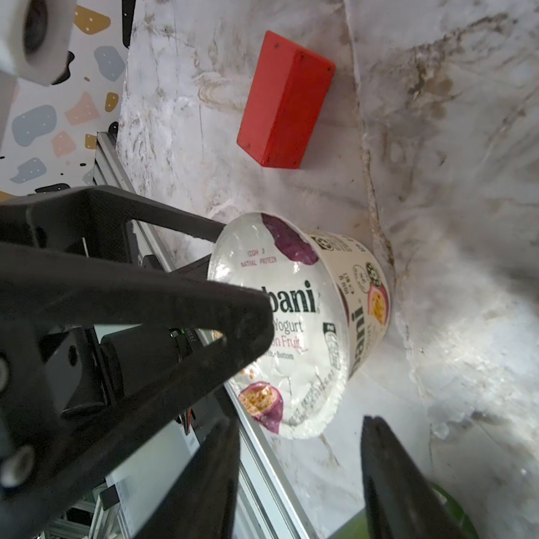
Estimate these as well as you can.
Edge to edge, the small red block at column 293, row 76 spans four centimetres.
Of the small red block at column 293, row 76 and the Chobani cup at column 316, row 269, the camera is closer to the Chobani cup.
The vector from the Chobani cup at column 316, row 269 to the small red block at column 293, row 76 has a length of nine centimetres.
